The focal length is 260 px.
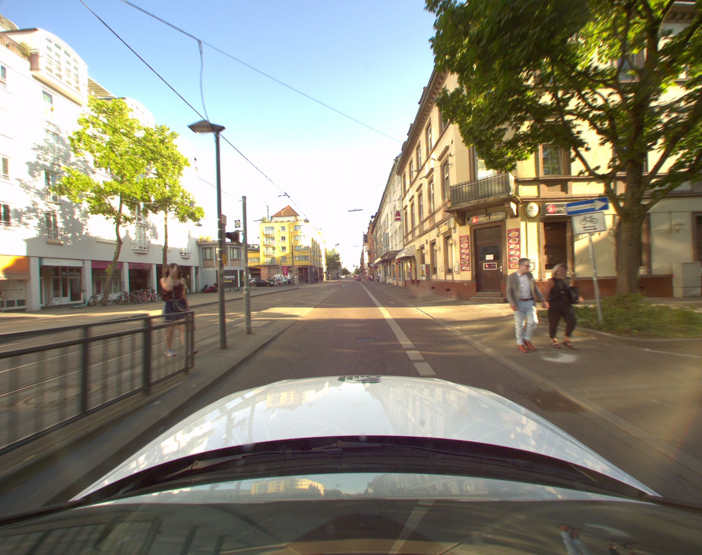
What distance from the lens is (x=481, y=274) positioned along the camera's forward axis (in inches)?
477

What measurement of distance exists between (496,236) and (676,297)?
23.9 ft

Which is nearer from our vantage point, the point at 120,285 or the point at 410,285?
the point at 410,285

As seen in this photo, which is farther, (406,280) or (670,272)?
(406,280)

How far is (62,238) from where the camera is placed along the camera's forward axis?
18549mm

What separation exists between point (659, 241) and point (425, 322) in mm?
11059

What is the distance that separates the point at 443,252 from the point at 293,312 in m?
8.99

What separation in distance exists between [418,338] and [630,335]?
4.16 metres

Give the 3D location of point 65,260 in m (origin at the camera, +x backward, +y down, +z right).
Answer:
(-18.75, -1.12, -20.72)

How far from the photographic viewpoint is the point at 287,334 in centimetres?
700

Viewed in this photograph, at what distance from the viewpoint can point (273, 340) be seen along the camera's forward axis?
637cm

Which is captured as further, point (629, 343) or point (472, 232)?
point (472, 232)

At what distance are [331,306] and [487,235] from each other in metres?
7.97

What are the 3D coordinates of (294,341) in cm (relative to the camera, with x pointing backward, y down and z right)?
(-638, 157, -149)

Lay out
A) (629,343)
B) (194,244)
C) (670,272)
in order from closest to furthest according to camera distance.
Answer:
(629,343), (670,272), (194,244)

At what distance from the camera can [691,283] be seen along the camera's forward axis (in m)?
10.4

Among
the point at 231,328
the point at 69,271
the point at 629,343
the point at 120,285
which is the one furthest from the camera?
the point at 120,285

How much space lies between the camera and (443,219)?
1458 centimetres

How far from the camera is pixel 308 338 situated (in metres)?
6.52

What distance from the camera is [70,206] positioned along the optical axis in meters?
19.1

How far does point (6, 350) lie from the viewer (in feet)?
22.5

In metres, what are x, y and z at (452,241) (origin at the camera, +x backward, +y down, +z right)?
(-13.15, -1.70, 4.85)

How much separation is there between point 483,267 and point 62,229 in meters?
27.6
